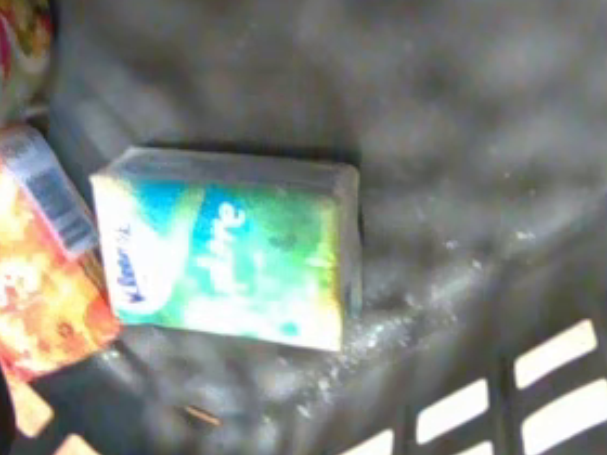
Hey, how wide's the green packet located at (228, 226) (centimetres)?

5.2 cm

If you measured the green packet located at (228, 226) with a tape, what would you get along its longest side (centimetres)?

7.4 cm

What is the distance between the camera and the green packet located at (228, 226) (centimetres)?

19.6 cm

